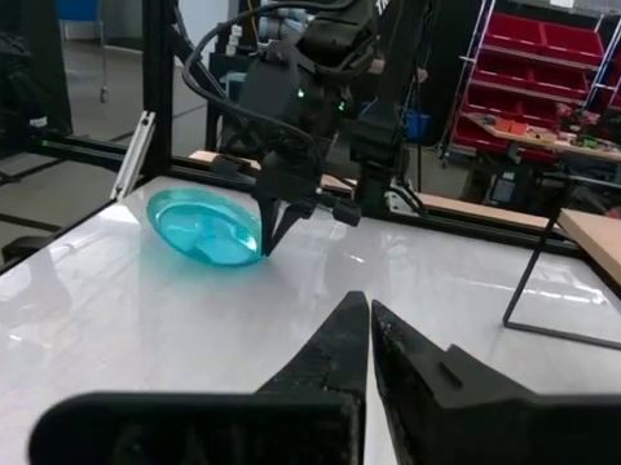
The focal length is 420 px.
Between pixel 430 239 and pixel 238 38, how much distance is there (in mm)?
2349

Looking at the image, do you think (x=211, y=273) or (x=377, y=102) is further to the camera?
(x=377, y=102)

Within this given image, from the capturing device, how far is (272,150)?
0.427 m

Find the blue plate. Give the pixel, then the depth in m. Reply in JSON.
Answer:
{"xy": [206, 229], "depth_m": 0.504}

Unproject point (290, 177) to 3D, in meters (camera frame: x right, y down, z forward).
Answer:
(-0.021, -0.057, 0.441)

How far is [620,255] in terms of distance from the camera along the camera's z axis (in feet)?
1.032

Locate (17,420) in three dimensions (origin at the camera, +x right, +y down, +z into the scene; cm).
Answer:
(-19.3, 12.4, 27.8)

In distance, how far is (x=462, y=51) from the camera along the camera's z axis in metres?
3.660

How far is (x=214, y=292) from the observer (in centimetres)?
43.6

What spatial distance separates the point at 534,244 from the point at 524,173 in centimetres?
230.3

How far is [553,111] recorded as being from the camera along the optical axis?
11.305 feet

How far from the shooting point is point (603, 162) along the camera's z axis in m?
2.644

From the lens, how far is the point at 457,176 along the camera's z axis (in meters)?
3.730

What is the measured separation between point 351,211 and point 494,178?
8.292 feet

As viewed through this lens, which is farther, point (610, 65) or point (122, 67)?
point (122, 67)

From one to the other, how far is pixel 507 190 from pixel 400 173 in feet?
7.678

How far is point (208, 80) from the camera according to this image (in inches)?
24.27
